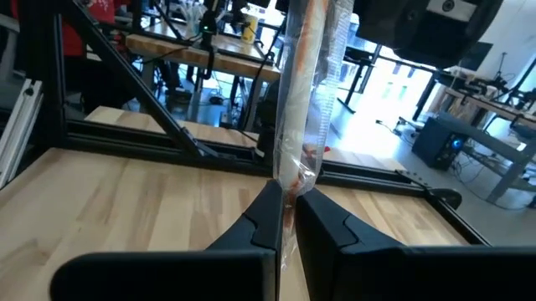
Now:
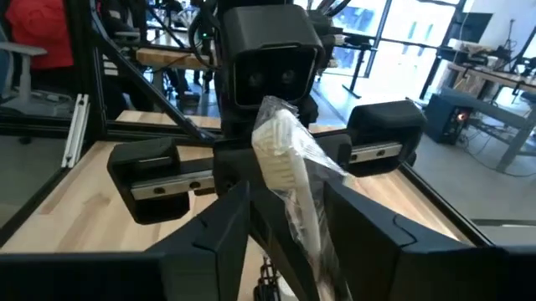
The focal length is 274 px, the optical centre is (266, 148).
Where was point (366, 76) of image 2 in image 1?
[361, 91]
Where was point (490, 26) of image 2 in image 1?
[489, 56]
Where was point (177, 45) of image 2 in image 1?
[174, 36]
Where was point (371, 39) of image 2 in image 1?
[370, 55]
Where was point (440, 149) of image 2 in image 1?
[432, 173]
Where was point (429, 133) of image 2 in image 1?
[422, 156]
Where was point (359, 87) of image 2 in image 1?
[354, 102]
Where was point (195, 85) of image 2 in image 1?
[187, 82]
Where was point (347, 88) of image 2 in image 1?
[343, 101]
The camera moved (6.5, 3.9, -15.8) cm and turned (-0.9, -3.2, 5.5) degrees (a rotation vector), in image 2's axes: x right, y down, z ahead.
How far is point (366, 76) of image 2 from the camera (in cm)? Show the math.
Match in image 1: (361, 91)
Lens distortion: small
With the camera's turn undone = (361, 91) rotated by (0.9, 3.2, -5.5) degrees = (373, 75)
Parallax in x = 373 − 366 = 7 px, too small to triangulate
Depth ≈ 473.7 cm
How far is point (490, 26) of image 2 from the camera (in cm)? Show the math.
Match in image 1: (489, 56)
Lens distortion: small
With the camera's turn undone = (489, 56) rotated by (0.9, 3.2, -5.5) degrees = (506, 24)
Parallax in x = 506 − 490 = 16 px
Pixels from centre = 506 − 266 = 240 px
Depth = (focal length × move right − pixels from centre × move ahead) ÷ parallax = (274 × 6.5 − 240 × (-15.8)) ÷ 16 = (1781 − (-3792)) ÷ 16 = 5573 ÷ 16 = 348.3 cm
